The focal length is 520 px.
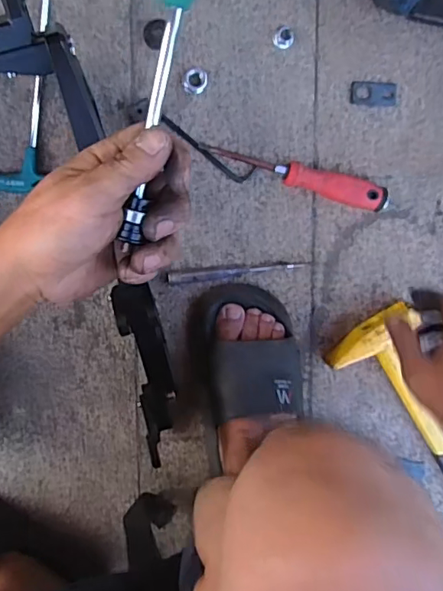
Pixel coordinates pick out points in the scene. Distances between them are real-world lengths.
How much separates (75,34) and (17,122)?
0.11 meters

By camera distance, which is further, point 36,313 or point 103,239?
point 36,313

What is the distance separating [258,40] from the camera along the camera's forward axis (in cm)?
54.3

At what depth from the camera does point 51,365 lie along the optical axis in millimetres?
569

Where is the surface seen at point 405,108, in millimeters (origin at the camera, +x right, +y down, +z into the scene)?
(201, -209, 584)

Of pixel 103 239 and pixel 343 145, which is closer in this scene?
pixel 103 239

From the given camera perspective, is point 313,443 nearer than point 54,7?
Yes

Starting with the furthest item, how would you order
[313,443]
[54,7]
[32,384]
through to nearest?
[32,384], [54,7], [313,443]

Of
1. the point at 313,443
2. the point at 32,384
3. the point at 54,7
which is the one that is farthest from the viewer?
the point at 32,384

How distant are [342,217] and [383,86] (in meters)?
0.15

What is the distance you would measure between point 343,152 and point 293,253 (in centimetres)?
12.5

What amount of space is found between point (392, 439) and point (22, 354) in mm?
446

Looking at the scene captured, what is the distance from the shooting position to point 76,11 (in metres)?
0.50

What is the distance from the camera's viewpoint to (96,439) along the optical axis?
0.59 m

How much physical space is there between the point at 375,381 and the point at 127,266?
434mm

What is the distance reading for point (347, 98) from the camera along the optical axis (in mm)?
573

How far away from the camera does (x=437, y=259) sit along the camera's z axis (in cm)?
62.7

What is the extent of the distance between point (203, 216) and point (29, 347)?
242mm

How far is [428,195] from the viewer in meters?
0.61

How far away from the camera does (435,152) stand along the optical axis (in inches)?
23.77

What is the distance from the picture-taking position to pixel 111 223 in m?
0.27

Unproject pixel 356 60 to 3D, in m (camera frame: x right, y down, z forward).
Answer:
(0.146, -0.258, 0.566)

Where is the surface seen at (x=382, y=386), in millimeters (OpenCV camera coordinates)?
(185, 104, 645)
